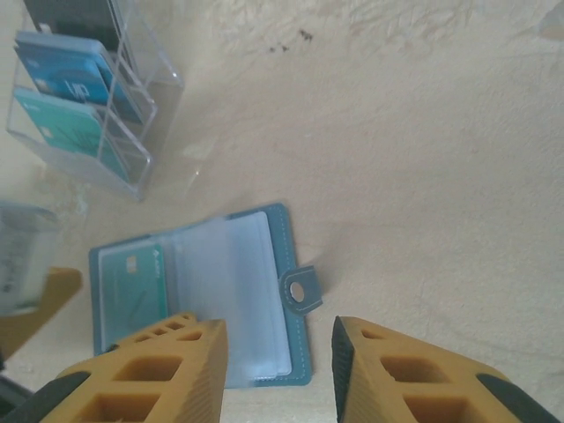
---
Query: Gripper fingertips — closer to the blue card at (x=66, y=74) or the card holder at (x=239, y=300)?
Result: I'd say the card holder.
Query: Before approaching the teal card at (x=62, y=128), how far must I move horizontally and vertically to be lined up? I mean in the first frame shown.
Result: 0.160m to the left and 0.013m up.
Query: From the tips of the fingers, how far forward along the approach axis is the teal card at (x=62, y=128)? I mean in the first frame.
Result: About 0.177m, forward only.
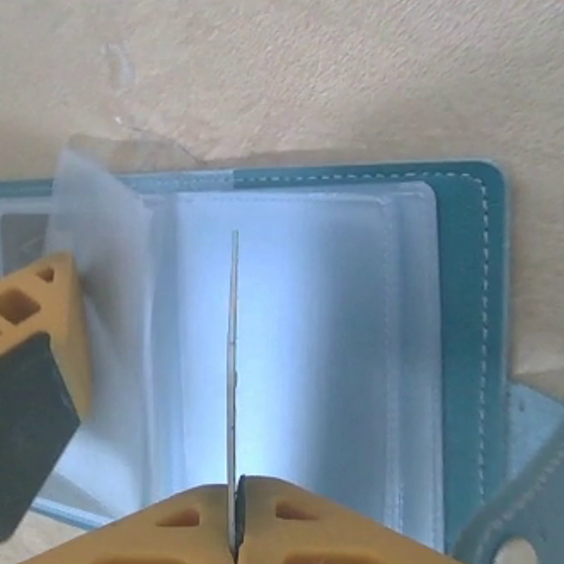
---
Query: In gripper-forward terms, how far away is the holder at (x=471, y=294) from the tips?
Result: That'd be 0.042m.
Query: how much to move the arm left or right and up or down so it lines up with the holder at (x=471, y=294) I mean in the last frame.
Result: 0.043m to the right and 0.012m up.
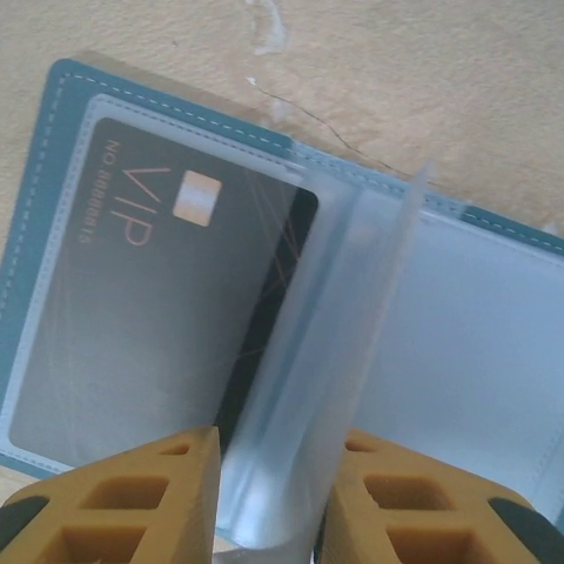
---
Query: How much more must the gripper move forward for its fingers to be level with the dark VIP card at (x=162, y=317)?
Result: About 0.030m along the axis.
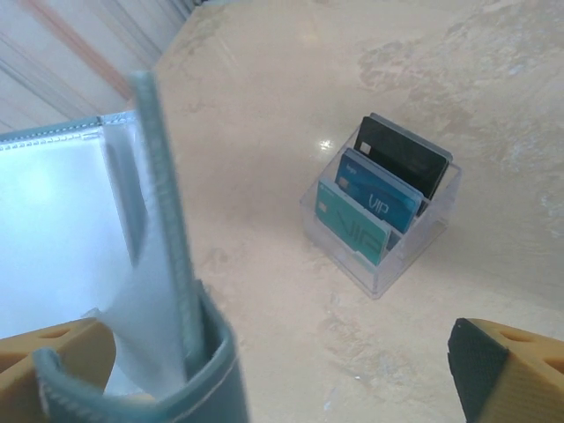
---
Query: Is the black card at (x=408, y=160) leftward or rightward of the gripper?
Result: Right, that's it.
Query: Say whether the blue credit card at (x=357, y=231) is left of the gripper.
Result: Nope.
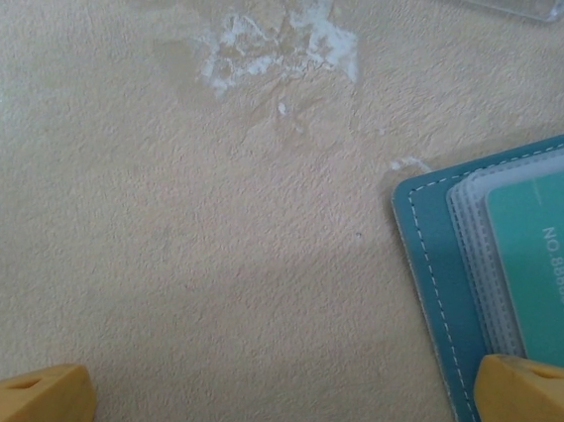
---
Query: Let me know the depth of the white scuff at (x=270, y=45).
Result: Depth: 0.104m.
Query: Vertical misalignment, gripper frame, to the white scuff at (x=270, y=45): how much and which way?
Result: Moving 0.073m up aligns it.
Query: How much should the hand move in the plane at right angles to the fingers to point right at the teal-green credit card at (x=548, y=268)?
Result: Move 0.061m to the right and 0.027m up.
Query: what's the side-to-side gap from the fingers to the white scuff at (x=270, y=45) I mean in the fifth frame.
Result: 0.003m to the left.
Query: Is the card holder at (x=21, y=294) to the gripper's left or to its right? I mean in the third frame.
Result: That's left.
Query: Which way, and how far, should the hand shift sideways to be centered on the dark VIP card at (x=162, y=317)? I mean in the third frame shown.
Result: About 0.027m to the left.
